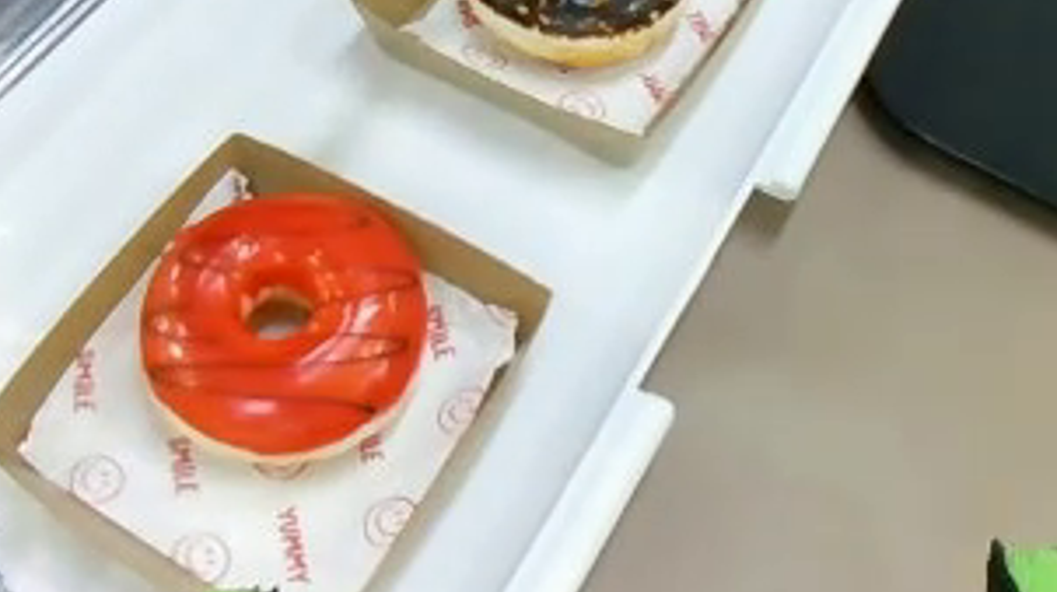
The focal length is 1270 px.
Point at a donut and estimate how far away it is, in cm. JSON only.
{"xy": [281, 313], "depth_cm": 41.2}
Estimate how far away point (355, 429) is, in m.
0.384
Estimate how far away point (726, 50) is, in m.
0.499
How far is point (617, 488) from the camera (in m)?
0.385
